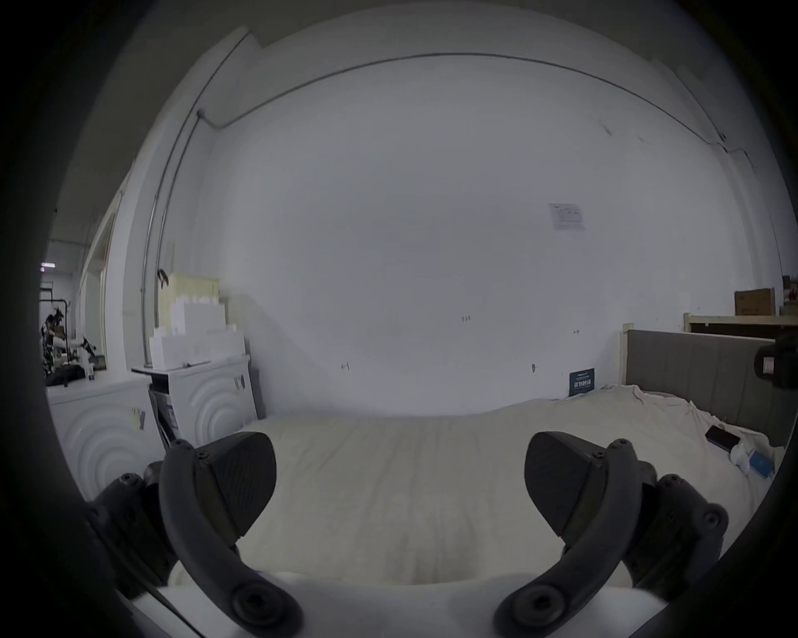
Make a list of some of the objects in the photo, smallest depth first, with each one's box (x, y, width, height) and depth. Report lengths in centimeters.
1. dark blue box: [569, 368, 26, 28]; 101.6 cm
2. white foam block: [205, 329, 40, 31]; 110.4 cm

